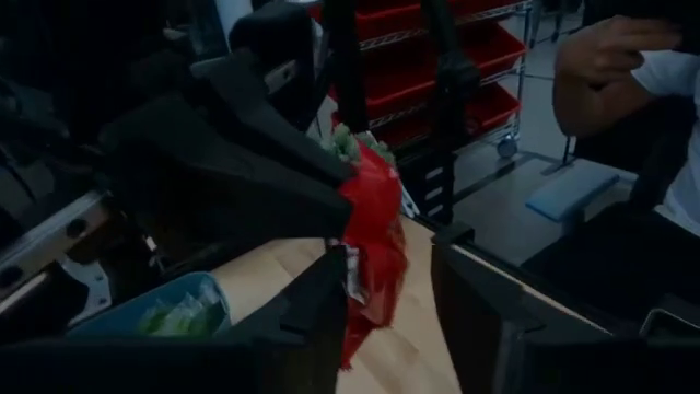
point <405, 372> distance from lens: 32.7 centimeters
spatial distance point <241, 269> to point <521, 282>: 35.3 centimeters
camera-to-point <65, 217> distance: 11.5 centimeters
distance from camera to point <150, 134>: 11.1 centimeters
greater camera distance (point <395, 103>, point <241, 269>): Point <395, 103>
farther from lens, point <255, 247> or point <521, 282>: Point <255, 247>
